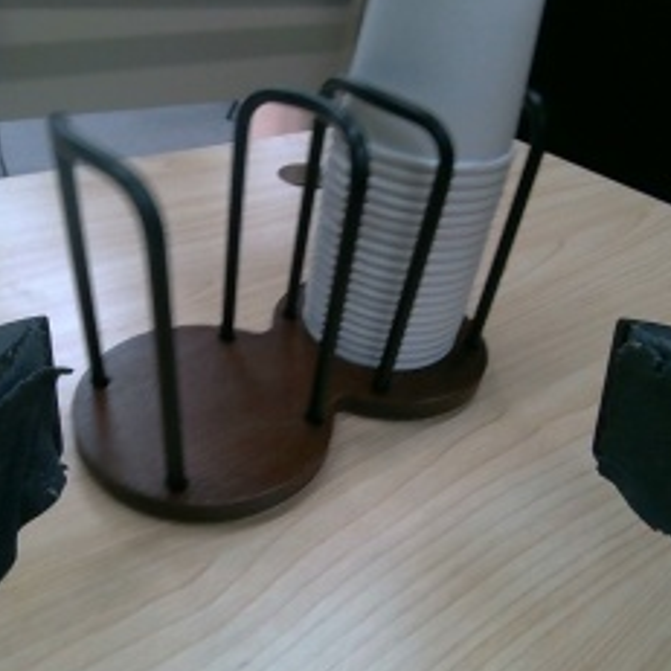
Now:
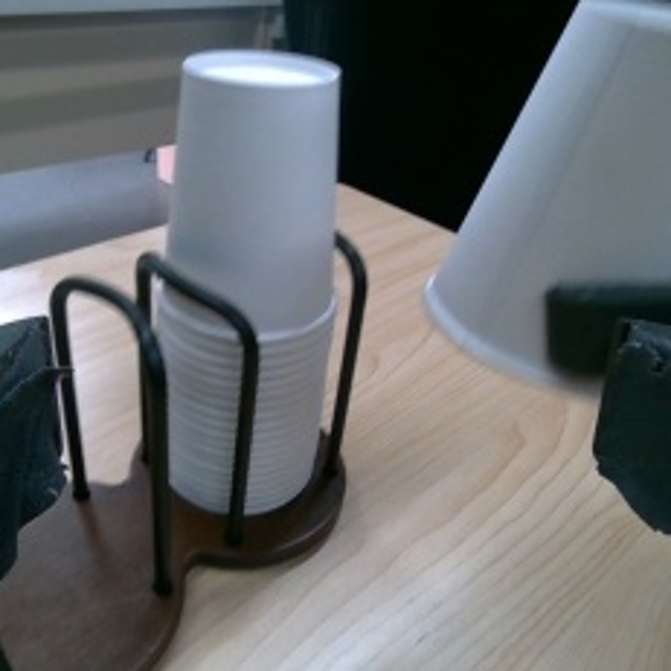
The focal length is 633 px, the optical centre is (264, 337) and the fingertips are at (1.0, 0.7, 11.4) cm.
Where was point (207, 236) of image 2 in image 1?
[404, 51]
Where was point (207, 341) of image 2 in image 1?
[391, 167]
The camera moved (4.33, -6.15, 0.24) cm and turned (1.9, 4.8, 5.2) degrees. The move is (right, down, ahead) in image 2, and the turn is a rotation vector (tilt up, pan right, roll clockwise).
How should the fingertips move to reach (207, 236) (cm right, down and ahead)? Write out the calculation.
Same point in image 1: (404, 51)
Lens distortion: small
With the camera's turn undone = (404, 51) rotated by (-1.9, -4.8, -5.2) degrees = (323, 71)
Disparity in y = 71 − 236 = -165 px
Pixels from centre = 71 − 337 = -266 px
Depth = (focal length × move down − pixels from centre × move ahead) ÷ disparity = (633 × (-6.15) − (-266) × 0.24) ÷ (-165) = (-3892.95 − (-63.84)) ÷ (-165) = -3829.11 ÷ (-165) = 23.2 cm
Right of the camera = (x − centre x) × depth ÷ focal length = (207 − 264) × 23.2 ÷ 633 = -2.1 cm
Down from the camera = (y − centre y) × depth ÷ focal length = (236 − 337) × 23.2 ÷ 633 = -3.7 cm
Offset = (right, down, depth) − fingertips = (-2.1, -3.7, 23.2) − (1.0, 0.7, 11.4) = (-3.1, -4.4, 11.8) cm
Would the fingertips close on that exact spot? no
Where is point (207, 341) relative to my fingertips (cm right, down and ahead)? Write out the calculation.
Same point in image 1: (391, 167)
Lens distortion: small
With the camera's turn undone = (391, 167) rotated by (-1.9, -4.8, -5.2) degrees = (321, 183)
Disparity in y = 183 − 341 = -158 px
Pixels from centre = 183 − 337 = -154 px
Depth = (focal length × move down − pixels from centre × move ahead) ÷ disparity = (633 × (-6.15) − (-154) × 0.24) ÷ (-158) = (-3892.95 − (-36.96)) ÷ (-158) = -3855.99 ÷ (-158) = 24.4 cm
Right of the camera = (x − centre x) × depth ÷ focal length = (207 − 264) × 24.4 ÷ 633 = -2.2 cm
Down from the camera = (y − centre y) × depth ÷ focal length = (341 − 337) × 24.4 ÷ 633 = 0.2 cm
Offset = (right, down, depth) − fingertips = (-2.2, 0.2, 24.4) − (1.0, 0.7, 11.4) = (-3.2, -0.5, 13.0) cm
Would the fingertips close on that exact spot? no
